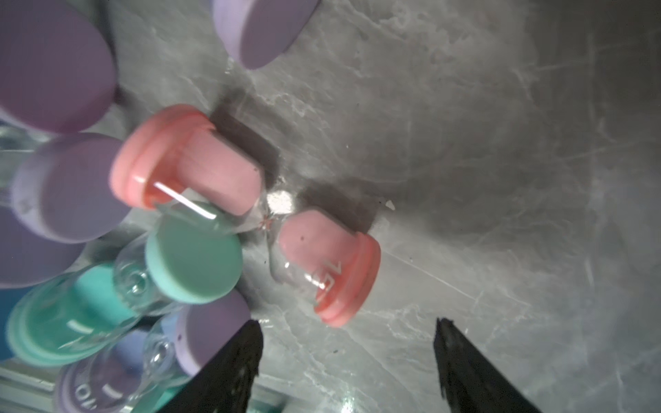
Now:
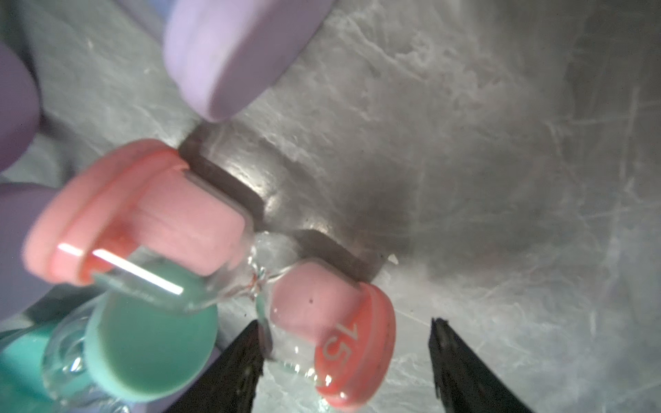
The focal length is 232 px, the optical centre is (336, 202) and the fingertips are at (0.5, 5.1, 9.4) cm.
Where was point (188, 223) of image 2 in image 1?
[216, 168]
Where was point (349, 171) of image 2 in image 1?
[348, 123]
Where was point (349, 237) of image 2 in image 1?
[350, 184]
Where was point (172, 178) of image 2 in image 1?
[204, 134]
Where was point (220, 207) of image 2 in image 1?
[238, 158]
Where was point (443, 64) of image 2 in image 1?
[419, 25]
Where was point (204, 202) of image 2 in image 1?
[226, 154]
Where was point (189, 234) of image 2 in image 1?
[217, 177]
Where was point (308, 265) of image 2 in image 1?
[309, 212]
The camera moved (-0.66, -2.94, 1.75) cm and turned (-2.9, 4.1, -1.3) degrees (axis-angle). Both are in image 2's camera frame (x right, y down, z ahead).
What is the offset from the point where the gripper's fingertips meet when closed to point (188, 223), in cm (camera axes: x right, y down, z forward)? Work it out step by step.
Same point in image 1: (216, 168)
Lens distortion: small
With the camera's turn undone = (216, 168) rotated by (2.9, -4.1, 1.3) degrees = (194, 151)
Shift in y = 151 - 223 = -72 px
Pixels from centre = 151 - 202 = -51 px
Depth = (focal length * move down - pixels from centre * move ahead) / shift = (232 * (-2.94) - (-51) * 1.75) / (-72) = (-682.08 - (-89.25)) / (-72) = -592.83 / (-72) = 8.2 cm
Right of the camera = (x - centre x) * depth / focal length = (188 - 336) * 8.2 / 232 = -5.2 cm
Down from the camera = (y - centre y) * depth / focal length = (223 - 202) * 8.2 / 232 = 0.7 cm
From the fingertips = (right, down, depth) - fingertips = (-5.2, 0.7, 8.2) - (0.5, 5.1, 9.4) = (-5.7, -4.4, -1.2) cm
Would closing now pinch that exact spot? no
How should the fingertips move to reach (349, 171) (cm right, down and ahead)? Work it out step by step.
Same point in image 1: (348, 123)
Lens distortion: small
With the camera's turn undone = (348, 123) rotated by (2.9, -4.1, 1.3) degrees = (333, 110)
Shift in y = 110 - 171 = -61 px
Pixels from centre = 110 - 202 = -92 px
Depth = (focal length * move down - pixels from centre * move ahead) / shift = (232 * (-2.94) - (-92) * 1.75) / (-61) = (-682.08 - (-161)) / (-61) = -521.08 / (-61) = 8.5 cm
Right of the camera = (x - centre x) * depth / focal length = (349 - 336) * 8.5 / 232 = 0.5 cm
Down from the camera = (y - centre y) * depth / focal length = (171 - 202) * 8.5 / 232 = -1.1 cm
From the fingertips = (right, down, depth) - fingertips = (0.5, -1.1, 8.5) - (0.5, 5.1, 9.4) = (0.0, -6.2, -0.9) cm
Would closing now pinch that exact spot? no
